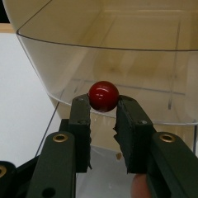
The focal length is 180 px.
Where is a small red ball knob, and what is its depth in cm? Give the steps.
Location: (103, 96)
Edge pixels: (88, 96), (119, 96)
Size in the image = 119 - 88 = 31 px
Real size ≈ 1.8 cm
Depth = focal length * real size / size in the image = 180 * 1.8 / 31 = 10.5 cm
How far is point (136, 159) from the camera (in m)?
0.077
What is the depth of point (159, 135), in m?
0.072
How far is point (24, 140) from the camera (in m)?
0.258
